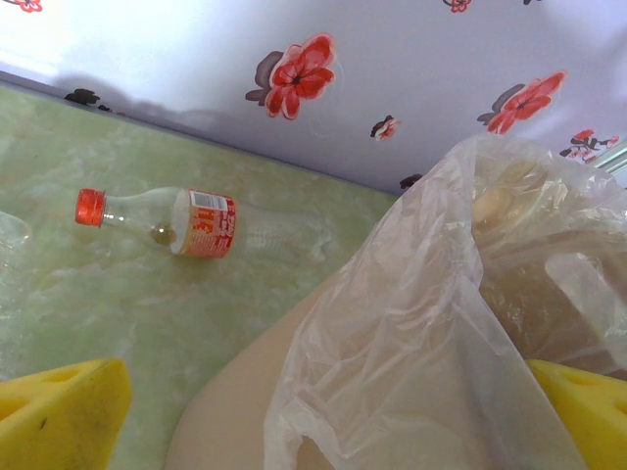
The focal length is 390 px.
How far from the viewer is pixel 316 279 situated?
46.0cm

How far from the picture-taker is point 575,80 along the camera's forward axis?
527mm

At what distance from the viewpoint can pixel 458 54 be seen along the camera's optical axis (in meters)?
0.458

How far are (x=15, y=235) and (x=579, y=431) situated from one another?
374 millimetres

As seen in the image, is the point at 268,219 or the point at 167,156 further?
the point at 268,219

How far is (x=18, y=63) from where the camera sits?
1.221 ft

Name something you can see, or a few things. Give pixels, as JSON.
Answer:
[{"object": "bag", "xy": [431, 323]}]

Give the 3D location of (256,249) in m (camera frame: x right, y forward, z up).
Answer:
(-0.064, 0.433, -0.016)

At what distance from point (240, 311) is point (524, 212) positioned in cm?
27.2

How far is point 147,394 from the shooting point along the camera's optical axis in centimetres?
30.2

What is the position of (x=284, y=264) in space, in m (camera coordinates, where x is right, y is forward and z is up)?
(-0.033, 0.445, -0.035)

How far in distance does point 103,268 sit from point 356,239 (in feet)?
1.045

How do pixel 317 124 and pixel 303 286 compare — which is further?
pixel 317 124

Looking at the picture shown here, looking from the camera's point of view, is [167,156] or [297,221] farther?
[297,221]

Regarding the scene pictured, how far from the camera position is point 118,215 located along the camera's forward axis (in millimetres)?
327

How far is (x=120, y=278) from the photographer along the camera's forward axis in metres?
0.335

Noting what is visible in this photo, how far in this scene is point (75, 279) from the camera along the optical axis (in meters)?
0.314

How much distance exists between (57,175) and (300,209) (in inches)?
10.58
